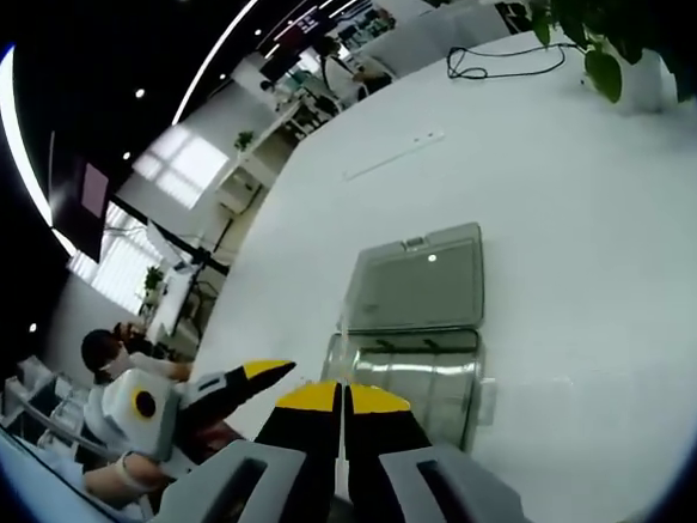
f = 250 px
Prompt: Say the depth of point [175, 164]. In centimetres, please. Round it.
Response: It's roughly 384 centimetres from the lens.

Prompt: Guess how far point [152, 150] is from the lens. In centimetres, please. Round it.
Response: The camera is 351 centimetres from point [152, 150].

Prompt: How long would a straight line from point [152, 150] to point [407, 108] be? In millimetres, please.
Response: The distance is about 5281 millimetres.

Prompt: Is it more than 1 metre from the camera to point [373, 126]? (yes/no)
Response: no

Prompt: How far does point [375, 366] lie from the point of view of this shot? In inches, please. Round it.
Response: Approximately 11 inches.

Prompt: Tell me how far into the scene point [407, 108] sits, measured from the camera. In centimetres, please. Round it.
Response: Estimated at 59 centimetres.

